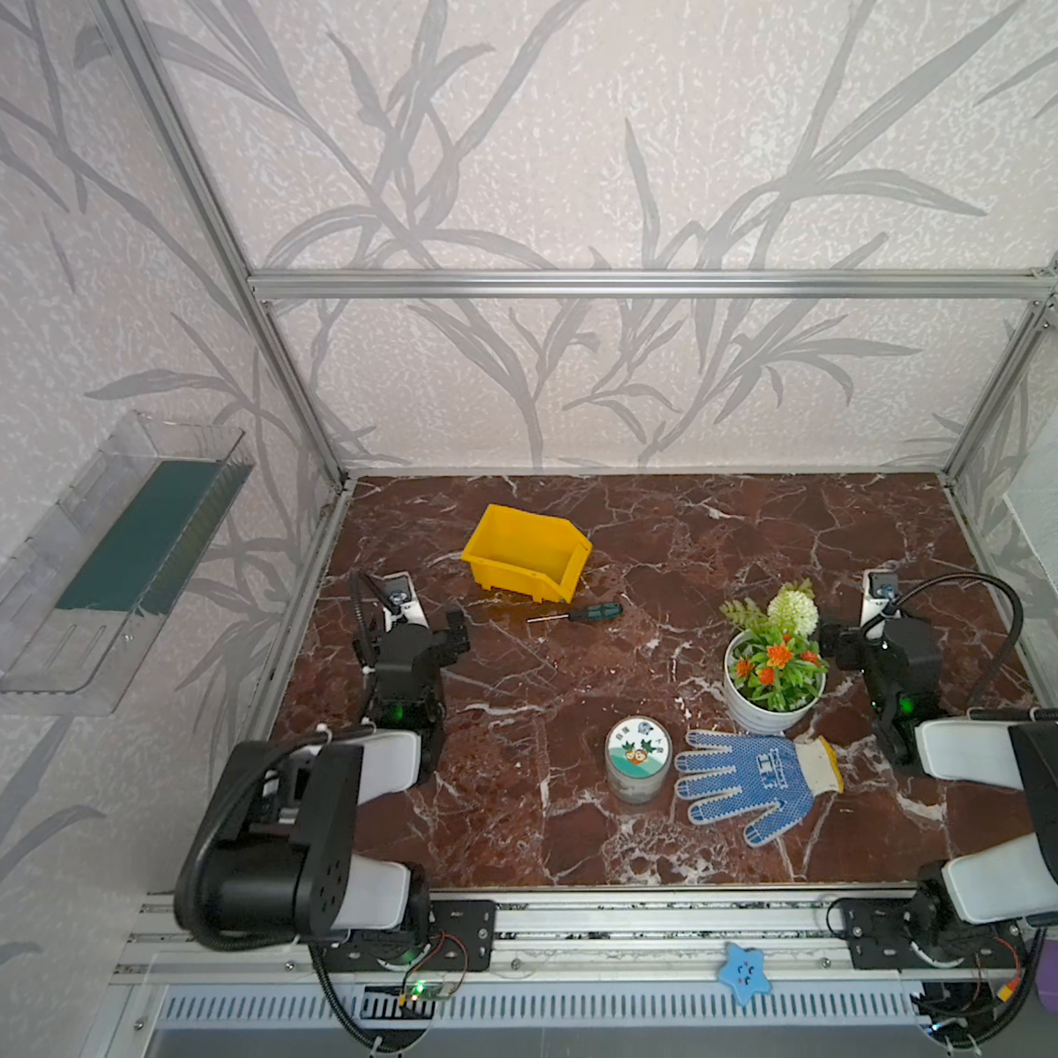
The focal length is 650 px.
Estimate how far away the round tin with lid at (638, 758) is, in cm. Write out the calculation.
Opposite edges: (638, 714), (638, 803)
Actual size: about 11.0 cm
Size in pixels = 803 - 714 = 89 px
Distance = focal length * actual size / size in pixels = 650 * 11.0 / 89 = 80.3 cm
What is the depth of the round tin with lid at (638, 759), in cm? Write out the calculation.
Opposite edges: (604, 759), (672, 759)
Actual size: about 8.4 cm
Size in pixels = 672 - 604 = 68 px
Distance = focal length * actual size / size in pixels = 650 * 8.4 / 68 = 80.3 cm
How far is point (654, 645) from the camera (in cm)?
100.3
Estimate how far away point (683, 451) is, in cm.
124.8
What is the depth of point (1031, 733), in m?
0.49
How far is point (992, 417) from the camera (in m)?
1.14
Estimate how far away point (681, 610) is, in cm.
104.9
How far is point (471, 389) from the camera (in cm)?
113.2
